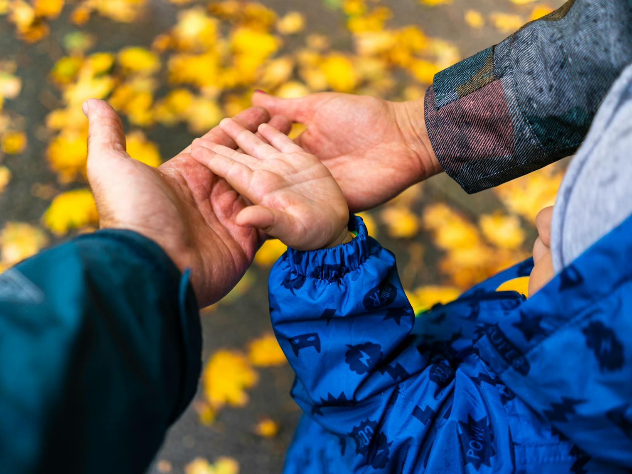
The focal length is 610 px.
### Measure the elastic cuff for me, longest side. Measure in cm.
6.0 centimetres.

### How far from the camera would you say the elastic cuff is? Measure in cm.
44.8 centimetres.

